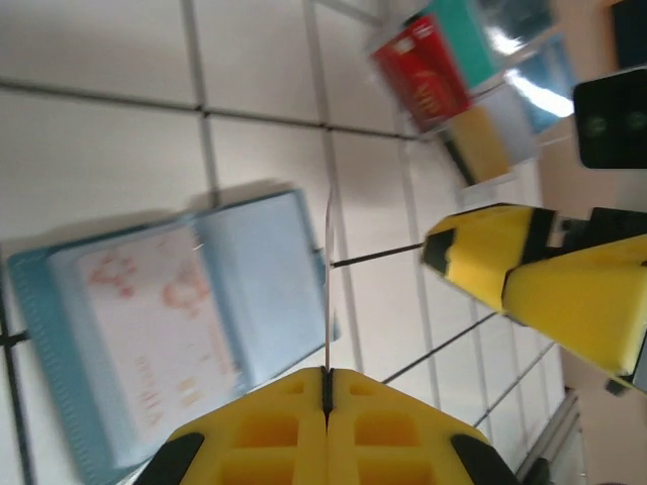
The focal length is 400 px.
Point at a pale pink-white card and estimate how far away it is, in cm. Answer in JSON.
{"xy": [149, 290], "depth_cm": 17.8}
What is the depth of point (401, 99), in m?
0.36
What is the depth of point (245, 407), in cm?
7.1
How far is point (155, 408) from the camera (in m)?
0.17
